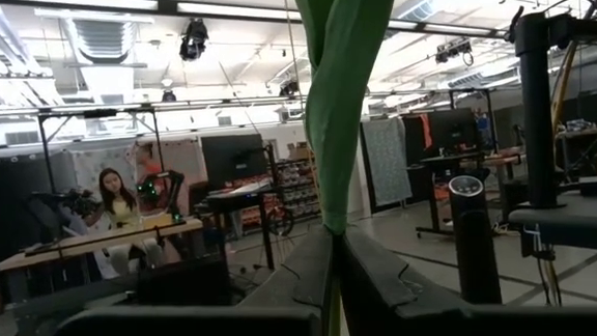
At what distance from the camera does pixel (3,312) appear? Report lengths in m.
3.41

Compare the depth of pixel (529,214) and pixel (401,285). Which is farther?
pixel (529,214)

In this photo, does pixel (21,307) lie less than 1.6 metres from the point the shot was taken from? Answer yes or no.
No.

